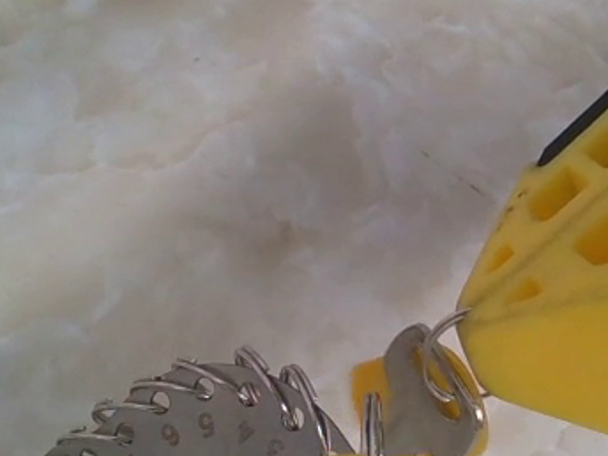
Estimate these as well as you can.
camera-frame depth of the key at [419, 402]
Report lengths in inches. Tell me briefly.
About 5 inches from the camera.
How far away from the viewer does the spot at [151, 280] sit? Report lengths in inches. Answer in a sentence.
I'd say 9 inches.
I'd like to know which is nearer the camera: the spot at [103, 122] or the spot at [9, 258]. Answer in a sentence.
The spot at [9, 258] is nearer.
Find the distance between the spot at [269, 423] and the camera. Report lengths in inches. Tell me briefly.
5 inches.
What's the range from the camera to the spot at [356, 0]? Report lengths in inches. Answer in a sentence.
It's 13 inches away.
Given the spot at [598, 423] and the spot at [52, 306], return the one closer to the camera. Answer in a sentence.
Pretty sure it's the spot at [598, 423].
